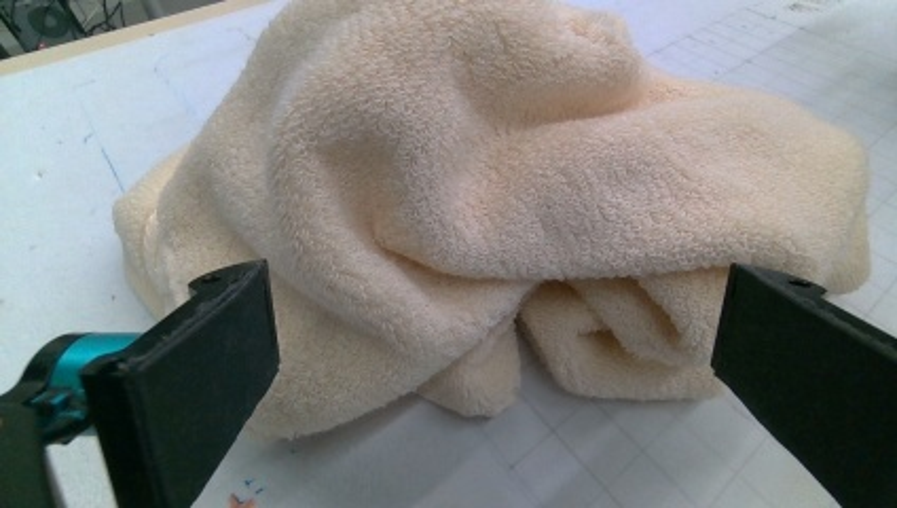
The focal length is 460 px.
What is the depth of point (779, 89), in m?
0.310
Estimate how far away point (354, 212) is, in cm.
12.3
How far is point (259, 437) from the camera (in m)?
0.163
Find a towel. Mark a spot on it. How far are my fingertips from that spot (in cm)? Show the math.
Where the fingertips would meet: pixel (487, 284), depth ≈ 11.4 cm
Towel: pixel (498, 202), depth ≈ 12.8 cm
Forward = object depth − fingertip depth = 12.8 − 11.4 = 1.4 cm
Right of the fingertips ≈ 0.4 cm
Down from the fingertips ≈ -2.2 cm
Total distance = √(forward² + right² + down²) = √(1.4² + 0.4² + (-2.2)²) = 2.6 cm
